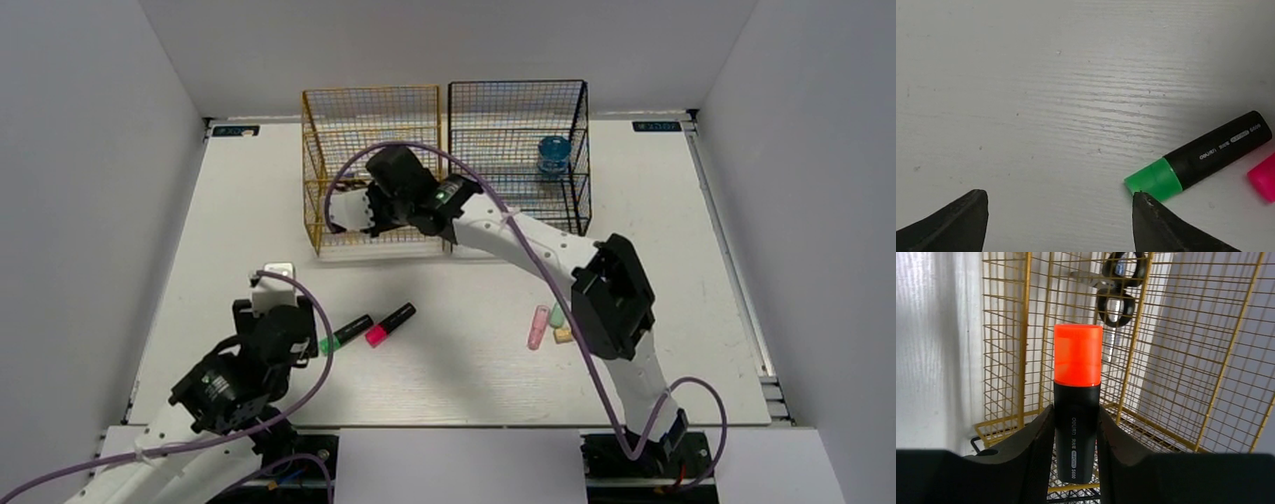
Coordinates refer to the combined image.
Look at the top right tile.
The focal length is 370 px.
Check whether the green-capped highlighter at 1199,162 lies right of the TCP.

yes

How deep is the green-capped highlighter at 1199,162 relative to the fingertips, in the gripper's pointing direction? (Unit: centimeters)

It's 7.5 cm.

